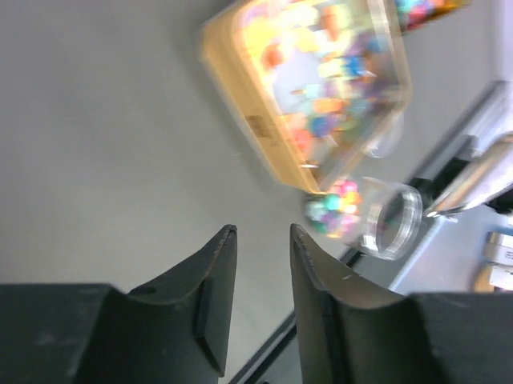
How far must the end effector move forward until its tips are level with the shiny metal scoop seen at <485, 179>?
approximately 10.2 centimeters
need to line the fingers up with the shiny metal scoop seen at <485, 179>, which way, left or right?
right
